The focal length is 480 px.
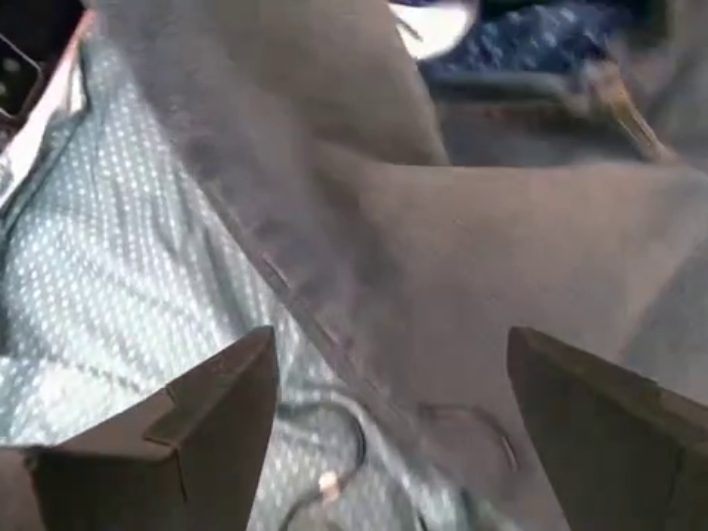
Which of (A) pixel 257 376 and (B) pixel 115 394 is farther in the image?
(B) pixel 115 394

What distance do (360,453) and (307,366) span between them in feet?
0.178

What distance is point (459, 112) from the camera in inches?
11.48

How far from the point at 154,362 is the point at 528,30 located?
29.9cm

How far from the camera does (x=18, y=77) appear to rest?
32.0 centimetres

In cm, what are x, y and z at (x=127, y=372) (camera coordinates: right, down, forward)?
(-13.0, 6.1, 27.4)

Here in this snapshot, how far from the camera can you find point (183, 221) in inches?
11.57

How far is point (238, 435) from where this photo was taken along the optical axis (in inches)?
2.97

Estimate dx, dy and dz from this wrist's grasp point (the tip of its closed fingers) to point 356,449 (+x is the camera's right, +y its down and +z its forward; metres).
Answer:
(-0.010, 0.078, 0.142)

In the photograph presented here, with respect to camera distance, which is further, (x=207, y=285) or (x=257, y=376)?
(x=207, y=285)

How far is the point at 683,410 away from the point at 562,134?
0.787ft

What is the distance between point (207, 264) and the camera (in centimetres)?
28.3

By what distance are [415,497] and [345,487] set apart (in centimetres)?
3.6

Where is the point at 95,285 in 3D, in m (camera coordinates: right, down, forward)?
(-0.157, 0.012, 0.289)

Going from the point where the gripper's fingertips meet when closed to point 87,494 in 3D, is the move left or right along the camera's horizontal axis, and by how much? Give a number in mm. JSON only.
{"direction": "left", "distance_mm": 33}

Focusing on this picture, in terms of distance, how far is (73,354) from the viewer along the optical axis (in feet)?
0.915

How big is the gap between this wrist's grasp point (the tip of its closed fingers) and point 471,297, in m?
0.137

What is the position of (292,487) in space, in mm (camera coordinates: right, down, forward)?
(-32, 116, 250)

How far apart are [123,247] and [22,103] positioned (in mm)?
136

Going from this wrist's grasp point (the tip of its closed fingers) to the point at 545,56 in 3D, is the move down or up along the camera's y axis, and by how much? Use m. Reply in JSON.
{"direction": "up", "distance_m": 0.144}

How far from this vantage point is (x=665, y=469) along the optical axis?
0.199 ft

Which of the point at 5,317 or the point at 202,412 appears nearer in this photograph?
the point at 202,412

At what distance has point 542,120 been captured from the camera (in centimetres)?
27.8

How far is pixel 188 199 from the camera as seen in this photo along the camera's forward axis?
0.299 meters

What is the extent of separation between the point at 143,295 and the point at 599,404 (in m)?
0.266
